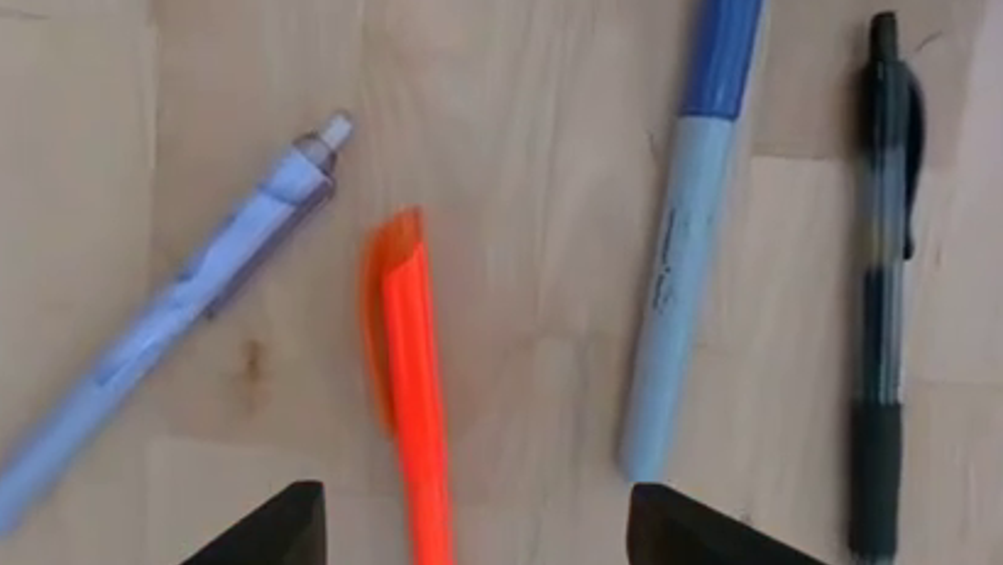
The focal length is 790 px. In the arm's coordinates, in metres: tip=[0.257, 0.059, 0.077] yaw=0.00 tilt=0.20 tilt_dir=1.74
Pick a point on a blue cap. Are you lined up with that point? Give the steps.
Blue cap: pixel (730, 33)
Going straight down, the gripper lands at: (452, 395)
Gap right in the image ~ 0.061 m
Gap up in the image ~ 0.084 m
Image right, in the arm's axes = (cos(yaw), sin(yaw)) = (cos(0.00), sin(0.00)) = (1.000, 0.000)
Image up, in the arm's axes = (-sin(yaw), cos(yaw)) = (0.000, 1.000)
Move = gap right * image right + gap up * image up = 0.061 * (1.000, 0.000) + 0.084 * (0.000, 1.000) = (0.061, 0.084) m
Goal = tip + move = (0.257, 0.059) + (0.061, 0.084) = (0.318, 0.143) m
Length of the move = sqrt(0.061**2 + 0.084**2) = 0.104 m
Lined up (within 0.02 m)? 0.104 >= 0.02, so no
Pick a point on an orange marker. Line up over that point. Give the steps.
Orange marker: pixel (417, 497)
Going straight down, the gripper lands at: (452, 395)
Gap right in the image ~ -0.009 m
Gap up in the image ~ -0.026 m
Image right, in the arm's axes = (cos(yaw), sin(yaw)) = (cos(0.00), sin(0.00)) = (1.000, 0.000)
Image up, in the arm's axes = (-sin(yaw), cos(yaw)) = (0.000, 1.000)
Move = gap right * image right + gap up * image up = -0.009 * (1.000, 0.000) + (-0.026) * (0.000, 1.000) = (-0.009, -0.026) m
Goal = tip + move = (0.257, 0.059) + (-0.009, -0.026) = (0.248, 0.033) m
Length of the move = sqrt((-0.009)**2 + (-0.026)**2) = 0.028 m
Lined up before moving (within 0.02 m)? 0.028 >= 0.02, so no
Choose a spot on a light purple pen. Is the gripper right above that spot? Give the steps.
Light purple pen: pixel (152, 338)
Going straight down, the gripper lands at: (452, 395)
Gap right in the image ~ -0.072 m
Gap up in the image ~ 0.015 m
Image right, in the arm's axes = (cos(yaw), sin(yaw)) = (cos(0.00), sin(0.00)) = (1.000, 0.000)
Image up, in the arm's axes = (-sin(yaw), cos(yaw)) = (0.000, 1.000)
Move = gap right * image right + gap up * image up = -0.072 * (1.000, 0.000) + 0.015 * (0.000, 1.000) = (-0.072, 0.015) m
Goal = tip + move = (0.257, 0.059) + (-0.072, 0.015) = (0.185, 0.074) m
Length of the move = sqrt((-0.072)**2 + 0.015**2) = 0.074 m
Lined up (within 0.02 m)? 0.074 >= 0.02, so no
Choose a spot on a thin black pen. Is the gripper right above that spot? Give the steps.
Thin black pen: pixel (877, 280)
Going straight down, the gripper lands at: (452, 395)
Gap right in the image ~ 0.102 m
Gap up in the image ~ 0.029 m
Image right, in the arm's axes = (cos(yaw), sin(yaw)) = (cos(0.00), sin(0.00)) = (1.000, 0.000)
Image up, in the arm's axes = (-sin(yaw), cos(yaw)) = (0.000, 1.000)
Move = gap right * image right + gap up * image up = 0.102 * (1.000, 0.000) + 0.029 * (0.000, 1.000) = (0.102, 0.029) m
Goal = tip + move = (0.257, 0.059) + (0.102, 0.029) = (0.359, 0.088) m
Length of the move = sqrt(0.102**2 + 0.029**2) = 0.106 m
Lined up (within 0.02 m)? 0.106 >= 0.02, so no
